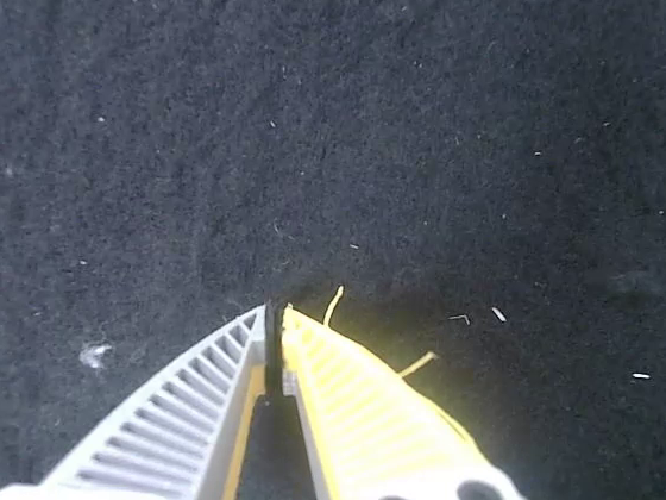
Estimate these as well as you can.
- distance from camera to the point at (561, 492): 5.3 in
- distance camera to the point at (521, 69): 5.5 in
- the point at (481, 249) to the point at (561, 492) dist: 2.5 in
